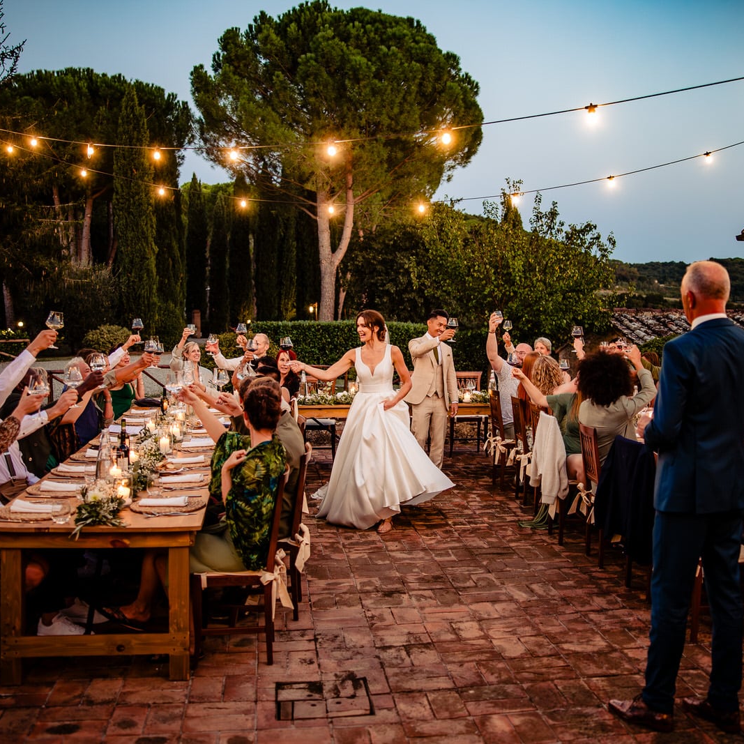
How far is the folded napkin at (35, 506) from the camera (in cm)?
333.8
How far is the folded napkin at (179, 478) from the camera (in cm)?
407.0
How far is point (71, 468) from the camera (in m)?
4.18
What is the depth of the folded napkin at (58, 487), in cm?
377.7
